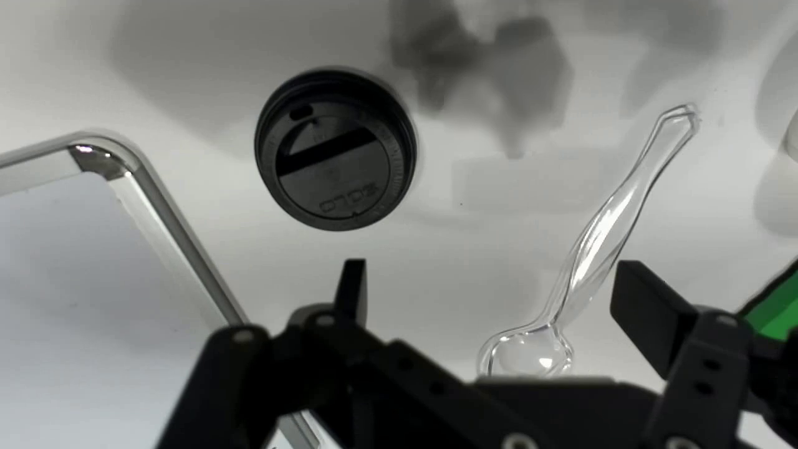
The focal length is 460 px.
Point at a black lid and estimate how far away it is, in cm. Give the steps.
Location: (333, 135)
Edges: (255, 139), (415, 162)
Apparent size = √((415 - 255)² + (162 - 139)²) = 162 px
Real size ≈ 7.4 cm
Distance = focal length × real size / apparent size = 460 × 7.4 / 162 = 21.0 cm
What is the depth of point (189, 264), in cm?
24.7
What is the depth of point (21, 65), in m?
0.198
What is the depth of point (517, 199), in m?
0.247
